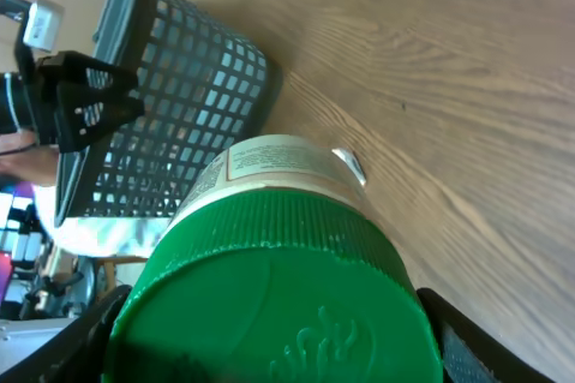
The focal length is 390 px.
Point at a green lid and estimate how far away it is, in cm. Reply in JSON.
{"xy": [274, 299], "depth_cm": 6.6}
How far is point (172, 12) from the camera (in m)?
0.53
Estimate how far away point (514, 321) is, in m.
0.31
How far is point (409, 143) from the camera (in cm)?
43.7
